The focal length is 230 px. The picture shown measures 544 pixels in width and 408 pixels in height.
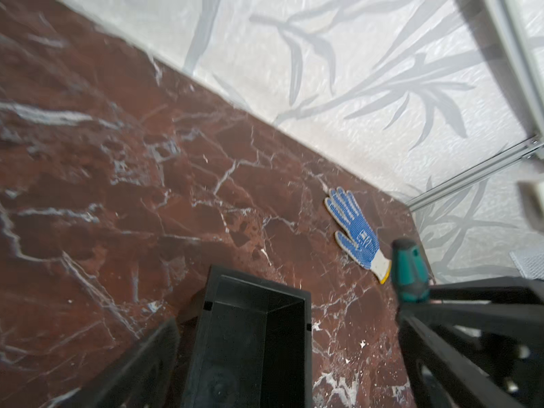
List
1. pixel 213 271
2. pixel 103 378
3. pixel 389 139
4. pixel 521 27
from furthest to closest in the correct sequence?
pixel 389 139 > pixel 521 27 > pixel 213 271 > pixel 103 378

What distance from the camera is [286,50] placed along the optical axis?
42.1cm

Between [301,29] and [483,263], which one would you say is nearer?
[301,29]

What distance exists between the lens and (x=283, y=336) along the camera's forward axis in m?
0.262

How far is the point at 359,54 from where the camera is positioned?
0.426 metres

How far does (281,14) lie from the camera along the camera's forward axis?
1.239 ft

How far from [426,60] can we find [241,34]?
0.361m

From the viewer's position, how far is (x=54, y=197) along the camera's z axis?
0.236m

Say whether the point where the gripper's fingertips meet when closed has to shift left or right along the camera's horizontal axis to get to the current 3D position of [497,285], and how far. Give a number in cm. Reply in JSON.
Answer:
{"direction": "right", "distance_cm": 15.2}

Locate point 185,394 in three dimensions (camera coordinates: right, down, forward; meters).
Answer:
(-0.059, 0.123, 0.163)

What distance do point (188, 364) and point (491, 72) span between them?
0.694 metres

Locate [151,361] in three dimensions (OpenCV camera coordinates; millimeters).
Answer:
(-40, 50, 81)

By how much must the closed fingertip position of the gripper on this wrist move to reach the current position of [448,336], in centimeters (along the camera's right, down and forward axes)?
(12.7, 4.3, 6.9)

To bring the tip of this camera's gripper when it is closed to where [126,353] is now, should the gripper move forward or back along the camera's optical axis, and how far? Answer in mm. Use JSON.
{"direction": "back", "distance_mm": 18}

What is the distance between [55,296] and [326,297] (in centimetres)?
33.0

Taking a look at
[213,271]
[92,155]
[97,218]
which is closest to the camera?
[213,271]

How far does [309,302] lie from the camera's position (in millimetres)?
254

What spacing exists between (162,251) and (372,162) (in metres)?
0.597

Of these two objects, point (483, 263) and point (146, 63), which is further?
point (483, 263)

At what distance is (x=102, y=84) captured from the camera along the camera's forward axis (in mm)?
318

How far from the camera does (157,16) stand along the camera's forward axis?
382 millimetres

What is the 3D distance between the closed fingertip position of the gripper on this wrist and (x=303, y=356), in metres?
0.167

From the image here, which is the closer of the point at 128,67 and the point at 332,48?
the point at 128,67

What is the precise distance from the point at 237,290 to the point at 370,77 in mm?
463

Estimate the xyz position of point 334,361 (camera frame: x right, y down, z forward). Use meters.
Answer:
(0.093, 0.217, 0.331)

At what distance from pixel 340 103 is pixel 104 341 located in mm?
532

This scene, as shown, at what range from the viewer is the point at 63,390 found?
0.186m
